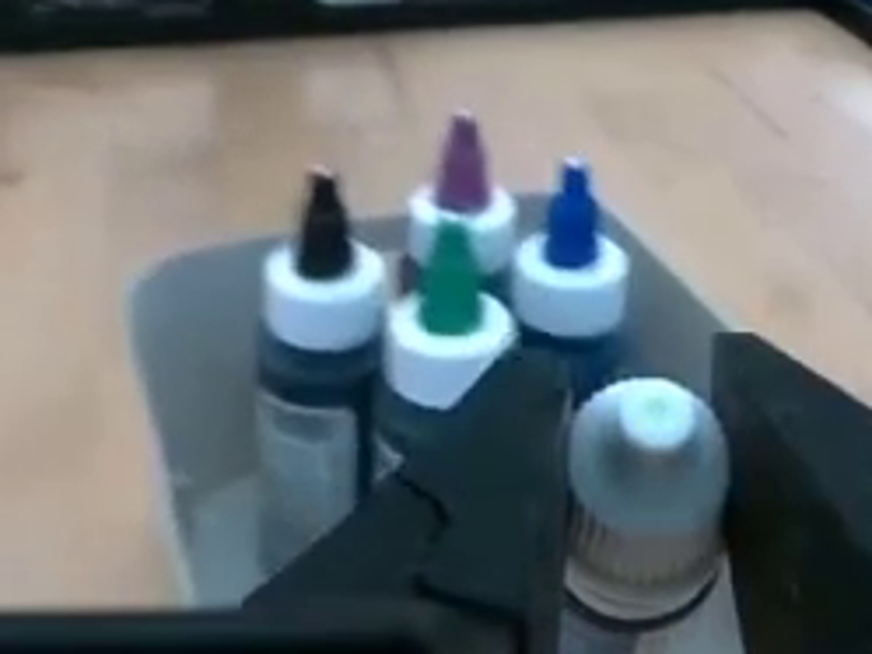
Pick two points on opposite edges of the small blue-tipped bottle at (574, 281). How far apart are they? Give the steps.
Physical span ≈ 2.7 cm
Edge pixels: (513, 281), (628, 281)
Span in pixels = 628 - 513 = 115 px
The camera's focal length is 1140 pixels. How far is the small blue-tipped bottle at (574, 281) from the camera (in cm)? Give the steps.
Distance = focal length × physical span / span in pixels = 1140 × 2.7 / 115 = 26.8 cm
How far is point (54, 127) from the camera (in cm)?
54.5
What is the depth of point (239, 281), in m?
0.295
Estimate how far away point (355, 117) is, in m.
0.570
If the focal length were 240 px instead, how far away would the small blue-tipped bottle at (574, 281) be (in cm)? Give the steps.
Distance = focal length × physical span / span in pixels = 240 × 2.7 / 115 = 5.6 cm
